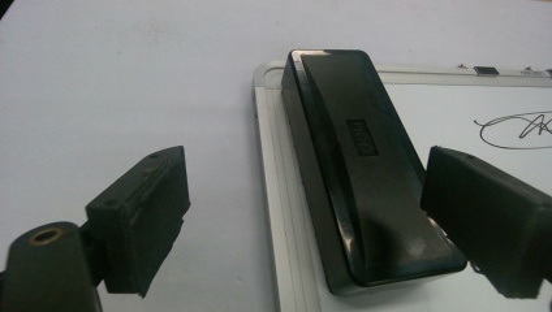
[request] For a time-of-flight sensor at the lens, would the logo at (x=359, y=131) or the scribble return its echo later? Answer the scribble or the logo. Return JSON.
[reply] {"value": "the scribble"}
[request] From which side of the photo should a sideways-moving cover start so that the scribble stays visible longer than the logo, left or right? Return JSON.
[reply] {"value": "left"}
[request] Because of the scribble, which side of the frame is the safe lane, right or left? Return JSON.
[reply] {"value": "left"}
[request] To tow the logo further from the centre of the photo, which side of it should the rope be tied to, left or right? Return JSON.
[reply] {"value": "right"}
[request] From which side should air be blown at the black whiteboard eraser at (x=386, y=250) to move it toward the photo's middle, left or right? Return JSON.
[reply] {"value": "right"}
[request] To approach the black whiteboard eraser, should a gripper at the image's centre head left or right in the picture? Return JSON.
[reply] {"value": "right"}
